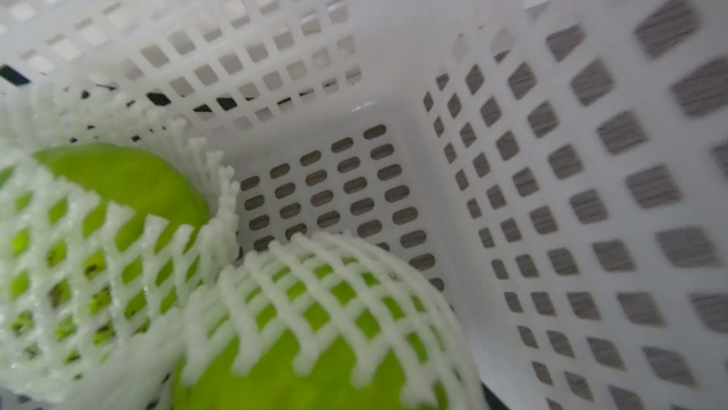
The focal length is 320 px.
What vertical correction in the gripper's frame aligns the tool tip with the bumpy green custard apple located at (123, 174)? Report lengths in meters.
0.054 meters up.
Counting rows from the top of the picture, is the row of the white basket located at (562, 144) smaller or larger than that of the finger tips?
Smaller.
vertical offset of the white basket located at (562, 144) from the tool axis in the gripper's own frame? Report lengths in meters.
0.066 meters up.
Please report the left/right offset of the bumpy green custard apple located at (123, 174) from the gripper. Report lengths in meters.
0.056 meters to the left.
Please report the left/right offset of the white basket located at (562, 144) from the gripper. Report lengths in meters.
0.053 meters to the right.
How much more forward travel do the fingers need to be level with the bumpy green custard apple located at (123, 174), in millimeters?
18 millimeters.
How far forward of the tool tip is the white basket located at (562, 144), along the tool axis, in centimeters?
0.5 centimeters.
